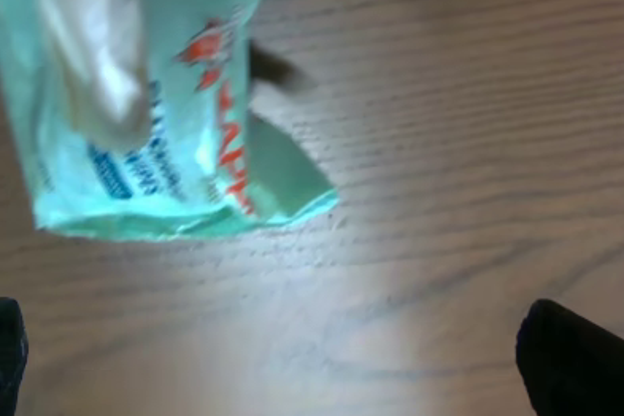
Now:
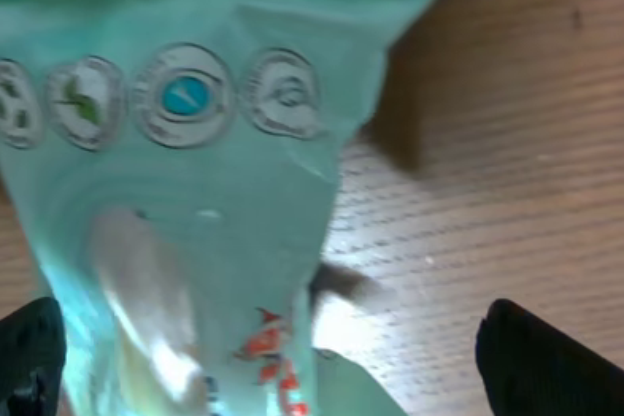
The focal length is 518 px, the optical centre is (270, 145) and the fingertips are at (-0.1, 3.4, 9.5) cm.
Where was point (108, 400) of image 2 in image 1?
[48, 128]
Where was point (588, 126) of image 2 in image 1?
out of view
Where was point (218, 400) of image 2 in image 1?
[160, 104]
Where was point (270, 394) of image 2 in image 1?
[208, 101]
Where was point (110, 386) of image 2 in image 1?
[49, 113]
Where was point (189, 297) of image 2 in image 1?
out of view
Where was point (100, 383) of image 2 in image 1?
[40, 113]
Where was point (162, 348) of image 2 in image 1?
[106, 52]
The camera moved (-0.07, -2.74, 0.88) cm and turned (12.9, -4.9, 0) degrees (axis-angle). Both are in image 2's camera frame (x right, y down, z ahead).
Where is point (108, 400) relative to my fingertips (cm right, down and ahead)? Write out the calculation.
Match in image 1: (48, 128)
Lens distortion: small
Without the rotation = (48, 128) rotated by (-12.9, 4.9, 0) degrees = (95, 245)
Disparity in y = 245 − 400 = -155 px
Pixels from centre = 245 − 145 = 100 px
Depth = (focal length × move down − pixels from centre × move ahead) / disparity = (518 × (-2.74) − 100 × 0.88) / (-155) = (-1419.32 − 88) / (-155) = -1507.32 / (-155) = 9.7 cm
Right of the camera = (x − centre x) × depth / focal length = (108 − 270) × 9.7 / 518 = -3.0 cm
Down from the camera = (y − centre y) × depth / focal length = (400 − 145) × 9.7 / 518 = 4.8 cm
Offset = (right, down, depth) − fingertips = (-3.0, 4.8, 9.7) − (-0.1, 3.4, 9.5) = (-2.9, 1.4, 0.2) cm
Between the fingers? maybe
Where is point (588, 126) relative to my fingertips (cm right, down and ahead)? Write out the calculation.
Match in image 1: out of view, so can't triangulate
Estimated depth ≈ 11.9 cm
Right of the camera = (x − centre x) × depth / focal length = (588 − 270) × 11.9 / 518 = 7.3 cm
Down from the camera = (y − centre y) × depth / focal length = (126 − 145) × 11.9 / 518 = -0.4 cm
Offset = (right, down, depth) − fingertips = (7.3, -0.4, 11.9) − (-0.1, 3.4, 9.5) = (7.4, -3.8, 2.4) cm
Between the fingers? no
